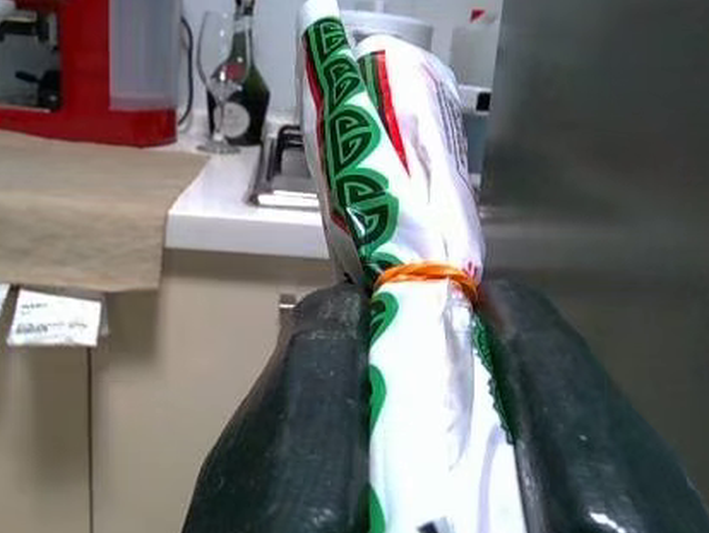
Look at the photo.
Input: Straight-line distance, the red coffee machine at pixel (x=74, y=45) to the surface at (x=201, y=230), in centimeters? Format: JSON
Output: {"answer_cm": 39.7}
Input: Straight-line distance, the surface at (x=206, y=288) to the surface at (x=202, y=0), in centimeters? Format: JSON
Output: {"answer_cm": 58.1}
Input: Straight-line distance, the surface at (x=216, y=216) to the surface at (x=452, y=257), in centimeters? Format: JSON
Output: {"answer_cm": 59.5}
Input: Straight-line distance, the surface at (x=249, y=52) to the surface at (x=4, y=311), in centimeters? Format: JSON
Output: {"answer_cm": 54.8}
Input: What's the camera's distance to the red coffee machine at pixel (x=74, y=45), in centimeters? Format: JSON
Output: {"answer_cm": 88.9}
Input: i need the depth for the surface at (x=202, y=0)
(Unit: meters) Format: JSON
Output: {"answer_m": 1.067}
